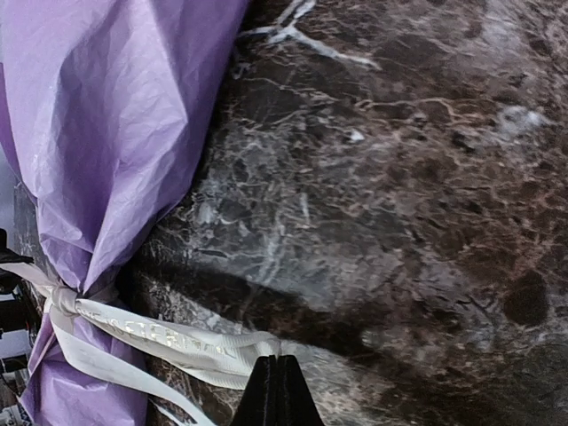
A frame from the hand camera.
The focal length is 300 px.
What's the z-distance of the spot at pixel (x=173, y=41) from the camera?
Close to 97 millimeters.

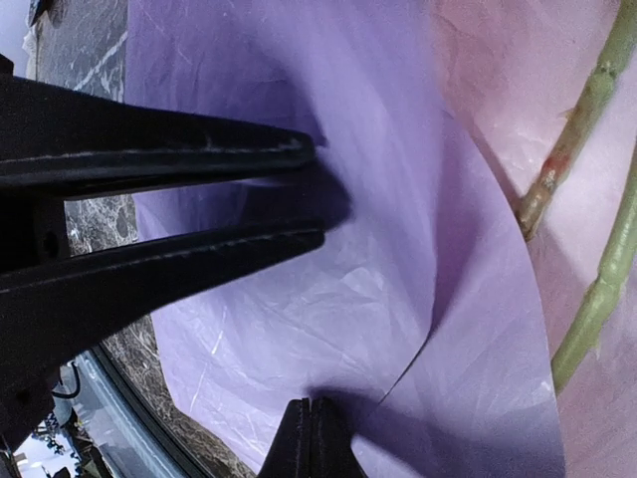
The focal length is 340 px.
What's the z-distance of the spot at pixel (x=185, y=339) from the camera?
Close to 127 millimeters.

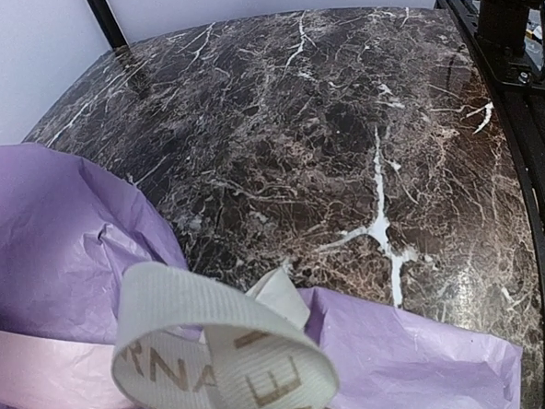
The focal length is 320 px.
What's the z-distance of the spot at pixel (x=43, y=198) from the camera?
Close to 155 millimeters.

